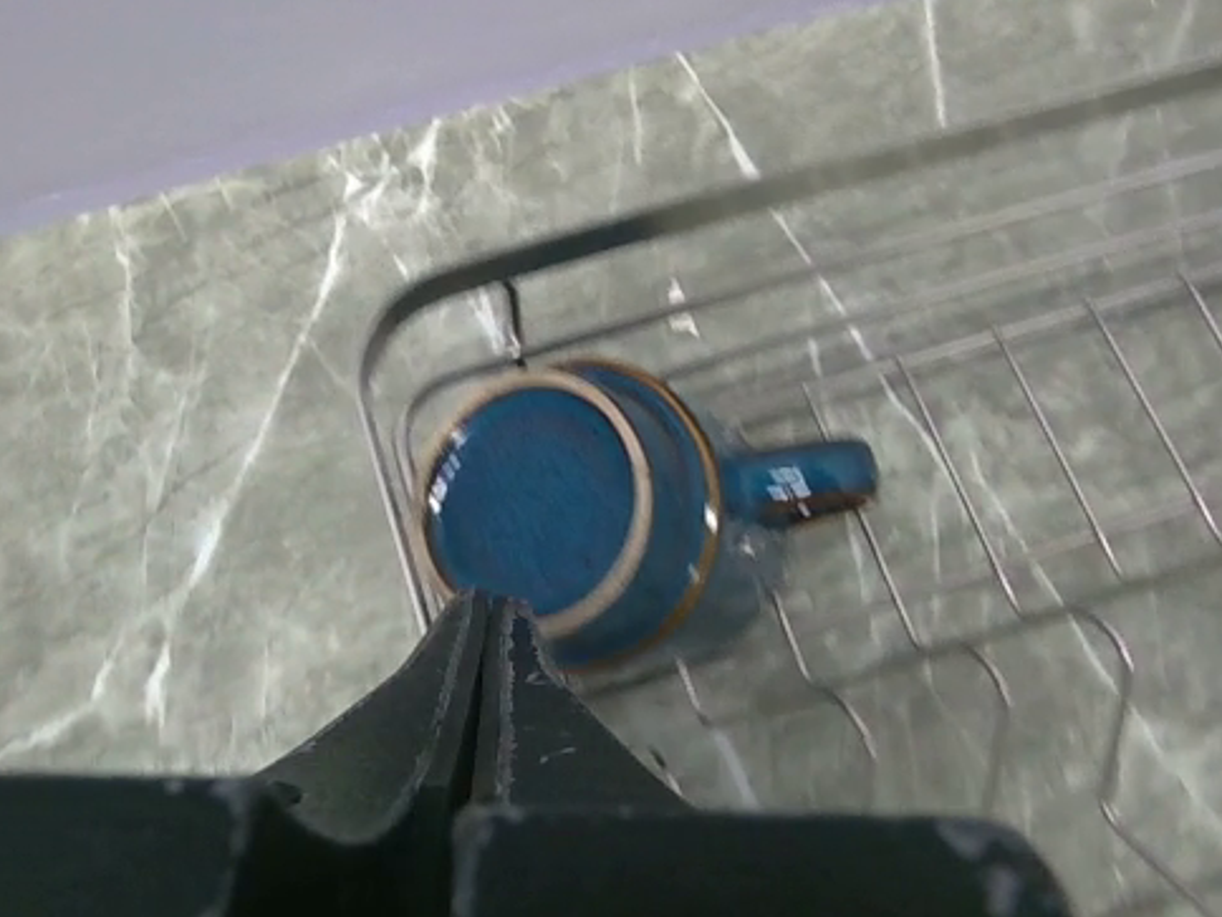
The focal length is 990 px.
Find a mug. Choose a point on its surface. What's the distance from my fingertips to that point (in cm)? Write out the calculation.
Where the fingertips would meet: at (495, 616), depth ~ 14.9 cm
Mug: at (551, 506), depth ~ 18.2 cm
Forward = object depth - fingertip depth = 18.2 - 14.9 = 3.3 cm
Right of the fingertips ~ 0.9 cm
Down from the fingertips ~ -1.6 cm
Straight-line distance = sqrt(forward**2 + right**2 + down**2) = sqrt(3.3**2 + 0.9**2 + (-1.6)**2) = 3.8 cm
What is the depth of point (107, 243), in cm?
31.1
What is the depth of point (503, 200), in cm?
31.7
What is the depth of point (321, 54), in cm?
32.0
